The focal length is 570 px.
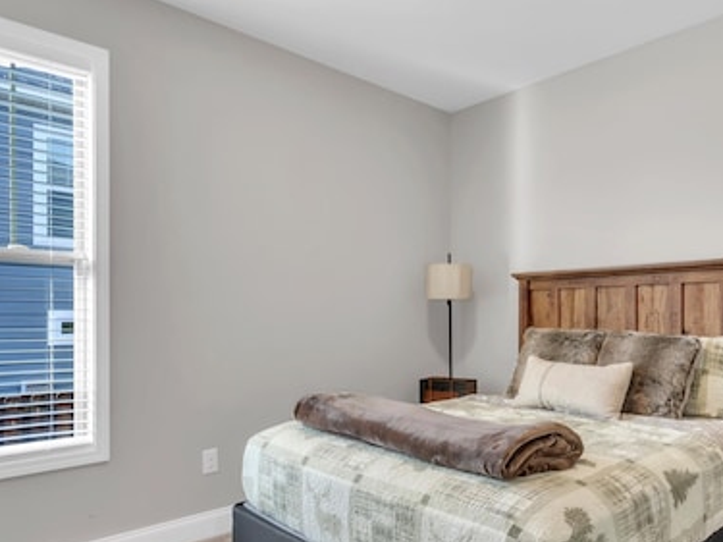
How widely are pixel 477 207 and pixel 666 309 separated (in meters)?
1.55

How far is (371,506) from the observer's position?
166 centimetres

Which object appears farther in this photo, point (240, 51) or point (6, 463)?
point (240, 51)

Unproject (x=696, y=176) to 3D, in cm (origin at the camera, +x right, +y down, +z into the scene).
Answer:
(178, -50, 285)

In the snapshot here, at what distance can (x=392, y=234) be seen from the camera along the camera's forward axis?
152 inches

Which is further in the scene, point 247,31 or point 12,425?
point 247,31

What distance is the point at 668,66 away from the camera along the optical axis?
2997mm

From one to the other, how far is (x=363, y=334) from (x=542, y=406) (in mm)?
1343

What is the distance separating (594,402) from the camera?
2440 millimetres

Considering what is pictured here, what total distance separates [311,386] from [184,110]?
163cm

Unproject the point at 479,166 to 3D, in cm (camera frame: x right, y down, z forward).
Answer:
(86, -73, 403)

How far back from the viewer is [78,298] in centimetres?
270

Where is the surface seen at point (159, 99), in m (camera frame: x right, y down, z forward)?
(-0.96, -0.82, 2.96)

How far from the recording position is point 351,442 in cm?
200

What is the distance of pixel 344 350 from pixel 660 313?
1854 millimetres

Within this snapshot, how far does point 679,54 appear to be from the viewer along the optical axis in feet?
9.68

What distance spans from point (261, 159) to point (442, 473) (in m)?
2.19

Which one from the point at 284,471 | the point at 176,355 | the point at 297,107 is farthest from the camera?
the point at 297,107

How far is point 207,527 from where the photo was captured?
115 inches

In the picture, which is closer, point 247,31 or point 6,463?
point 6,463

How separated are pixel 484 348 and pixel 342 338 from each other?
1058 millimetres

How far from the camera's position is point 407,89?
3.90m

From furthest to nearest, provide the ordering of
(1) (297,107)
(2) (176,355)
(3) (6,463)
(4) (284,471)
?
(1) (297,107), (2) (176,355), (3) (6,463), (4) (284,471)
